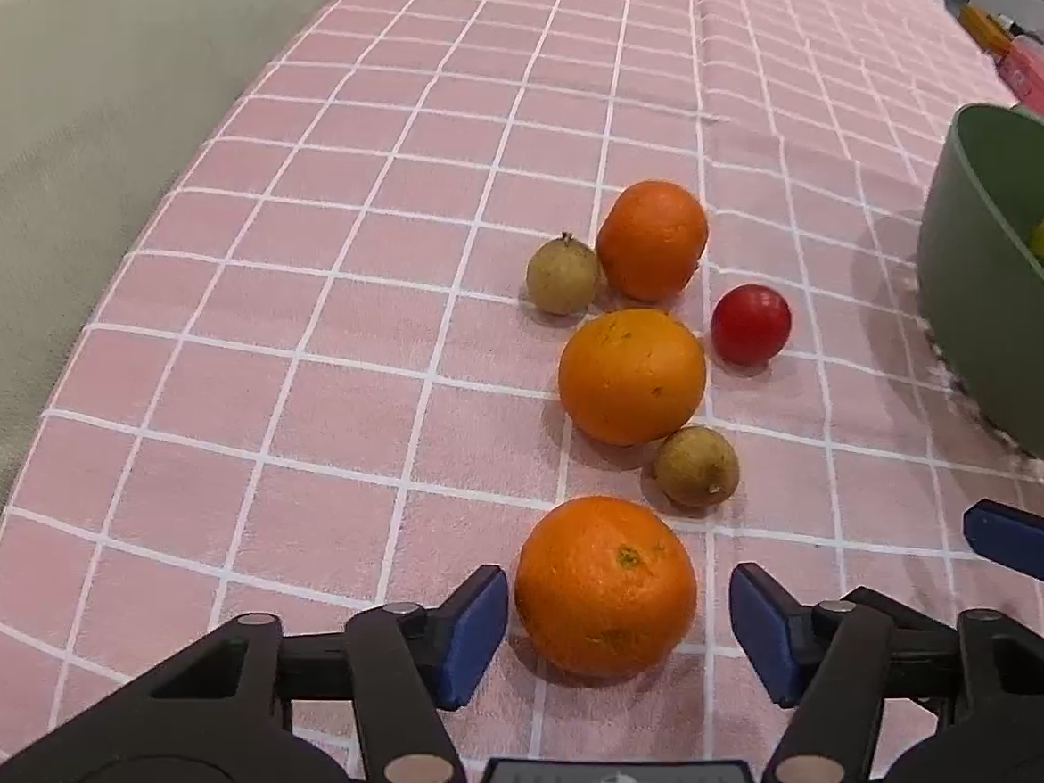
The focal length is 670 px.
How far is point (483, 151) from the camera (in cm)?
27.9
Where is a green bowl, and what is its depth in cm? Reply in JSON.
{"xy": [1026, 354], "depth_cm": 20.7}
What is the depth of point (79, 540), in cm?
15.3
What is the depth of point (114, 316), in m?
0.195
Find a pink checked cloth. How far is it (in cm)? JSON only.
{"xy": [303, 410], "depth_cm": 19.4}
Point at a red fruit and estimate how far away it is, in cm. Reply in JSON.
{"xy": [749, 317], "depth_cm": 22.4}
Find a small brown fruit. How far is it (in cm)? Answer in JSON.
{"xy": [694, 466], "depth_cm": 19.0}
